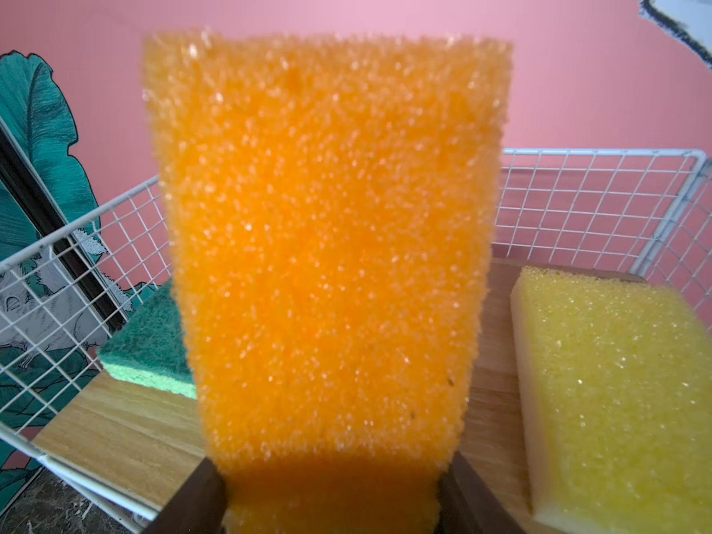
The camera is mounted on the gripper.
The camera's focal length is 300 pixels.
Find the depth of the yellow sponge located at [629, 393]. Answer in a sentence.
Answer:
Seen from the camera, the yellow sponge located at [629, 393] lies at a depth of 11.8 centimeters.
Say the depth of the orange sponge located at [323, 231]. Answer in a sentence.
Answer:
In camera coordinates, the orange sponge located at [323, 231] has a depth of 5.1 centimeters.
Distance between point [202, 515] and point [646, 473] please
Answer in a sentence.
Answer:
The Euclidean distance from point [202, 515] to point [646, 473] measures 12.8 centimeters.
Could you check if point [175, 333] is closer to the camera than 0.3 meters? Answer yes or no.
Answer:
yes
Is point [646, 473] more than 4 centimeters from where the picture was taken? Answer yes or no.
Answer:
yes
